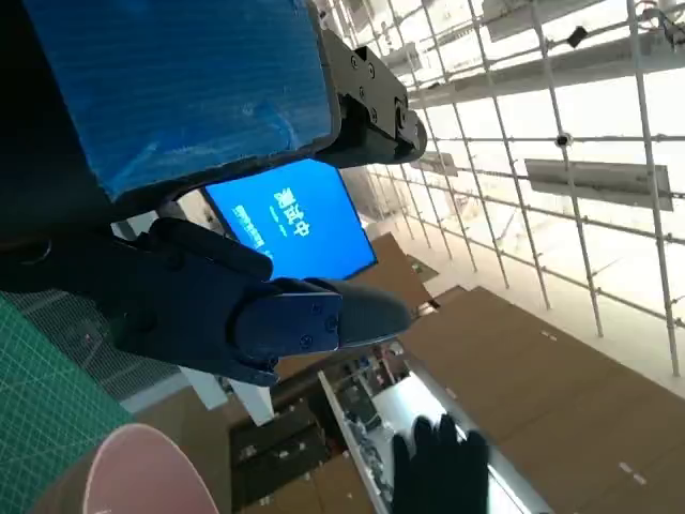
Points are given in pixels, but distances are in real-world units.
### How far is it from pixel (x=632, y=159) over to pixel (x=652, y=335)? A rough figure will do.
about 1.2 m

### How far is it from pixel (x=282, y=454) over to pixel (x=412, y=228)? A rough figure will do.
about 3.7 m

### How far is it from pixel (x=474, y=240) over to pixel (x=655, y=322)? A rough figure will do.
about 2.0 m

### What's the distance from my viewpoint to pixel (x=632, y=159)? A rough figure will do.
about 2.4 m

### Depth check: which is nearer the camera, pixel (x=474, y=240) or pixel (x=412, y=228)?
pixel (x=474, y=240)

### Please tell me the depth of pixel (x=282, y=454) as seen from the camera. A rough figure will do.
about 2.8 m

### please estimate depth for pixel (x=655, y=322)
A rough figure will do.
about 2.8 m

